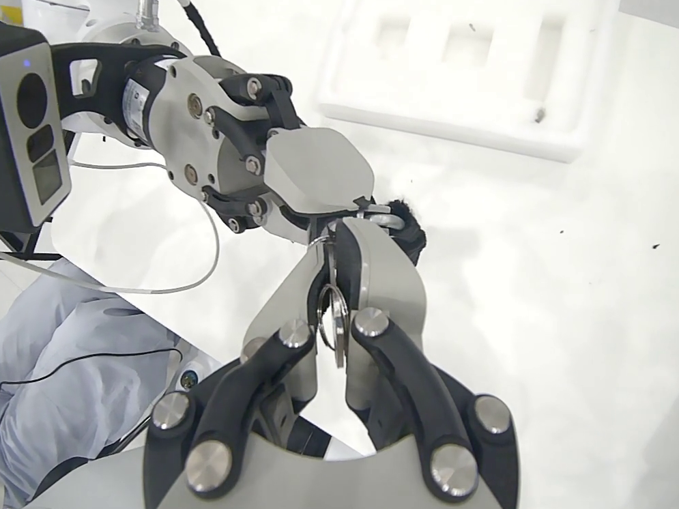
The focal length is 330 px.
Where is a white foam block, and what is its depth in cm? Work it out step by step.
Pixel: (492, 52)
Edges: (338, 18), (605, 69)
Size in pixels = √((605 - 338)² + (69 - 18)²) = 272 px
True size ≈ 30.9 cm
Distance from the camera = focal length · true size / size in pixels = 330 · 30.9 / 272 = 37.5 cm
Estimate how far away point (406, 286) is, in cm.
9.4
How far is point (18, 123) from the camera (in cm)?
10.1
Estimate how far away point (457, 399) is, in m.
0.072
